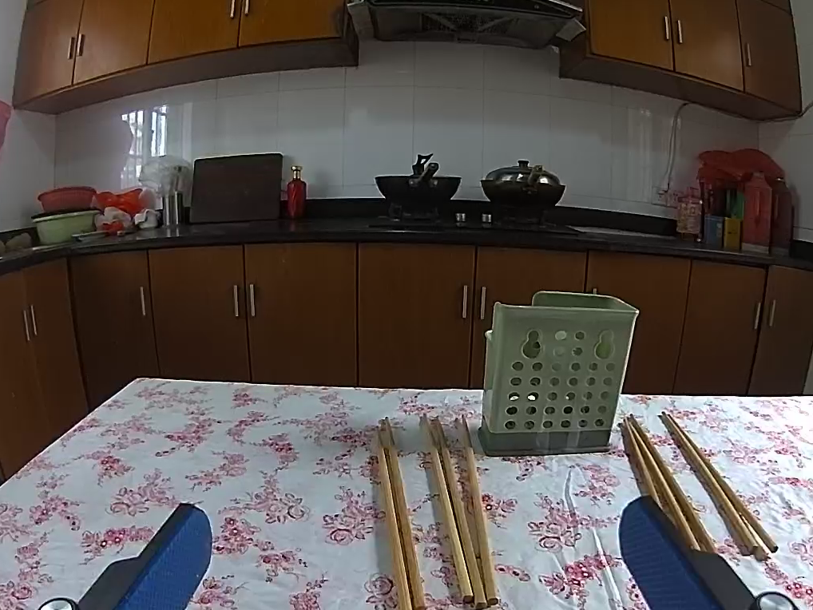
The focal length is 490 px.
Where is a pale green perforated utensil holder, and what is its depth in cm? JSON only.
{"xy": [557, 354], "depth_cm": 41.4}
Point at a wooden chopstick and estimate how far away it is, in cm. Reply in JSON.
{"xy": [468, 449], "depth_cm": 44.3}
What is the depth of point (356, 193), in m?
1.987
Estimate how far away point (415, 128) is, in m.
1.906
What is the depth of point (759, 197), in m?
1.603
